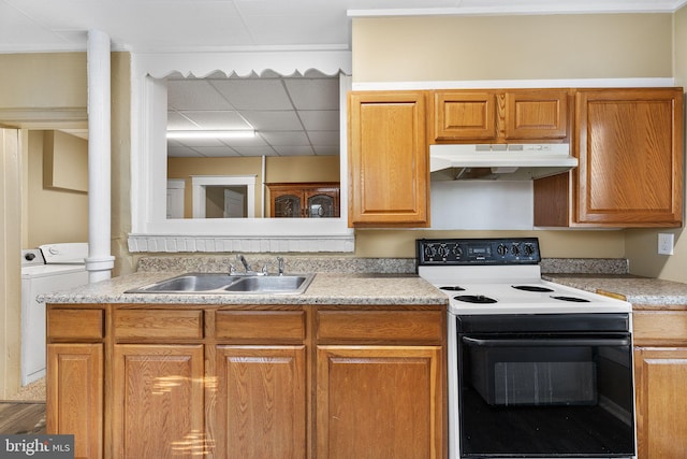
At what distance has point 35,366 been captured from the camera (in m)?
2.76

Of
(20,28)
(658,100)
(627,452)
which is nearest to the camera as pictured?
(627,452)

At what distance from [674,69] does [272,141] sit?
4.16m

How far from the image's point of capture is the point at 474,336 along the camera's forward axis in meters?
1.40

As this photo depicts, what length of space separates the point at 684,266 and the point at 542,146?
924mm

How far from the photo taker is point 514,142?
1823mm

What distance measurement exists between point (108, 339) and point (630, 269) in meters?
2.77

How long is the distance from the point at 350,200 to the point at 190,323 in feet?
3.12

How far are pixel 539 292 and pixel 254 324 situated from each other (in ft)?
4.37

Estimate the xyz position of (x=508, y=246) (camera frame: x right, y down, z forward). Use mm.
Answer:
(941, 98, 2023)

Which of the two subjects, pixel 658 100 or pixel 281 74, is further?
pixel 281 74

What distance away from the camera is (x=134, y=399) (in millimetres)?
1518

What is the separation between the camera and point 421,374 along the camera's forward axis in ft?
4.86

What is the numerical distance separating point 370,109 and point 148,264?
5.48 ft

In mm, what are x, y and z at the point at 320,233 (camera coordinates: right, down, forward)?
(-142, 26, 2184)

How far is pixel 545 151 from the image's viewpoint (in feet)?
5.72

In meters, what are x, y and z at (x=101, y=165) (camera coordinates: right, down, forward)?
(-1.43, -0.38, 2.09)

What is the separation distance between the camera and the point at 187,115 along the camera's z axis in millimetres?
3838

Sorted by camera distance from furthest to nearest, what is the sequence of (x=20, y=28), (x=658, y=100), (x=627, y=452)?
1. (x=20, y=28)
2. (x=658, y=100)
3. (x=627, y=452)

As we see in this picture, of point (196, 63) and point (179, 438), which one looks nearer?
point (179, 438)

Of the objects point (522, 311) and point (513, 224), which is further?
point (513, 224)

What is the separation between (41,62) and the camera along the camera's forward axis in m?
2.32

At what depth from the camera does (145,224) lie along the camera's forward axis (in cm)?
230
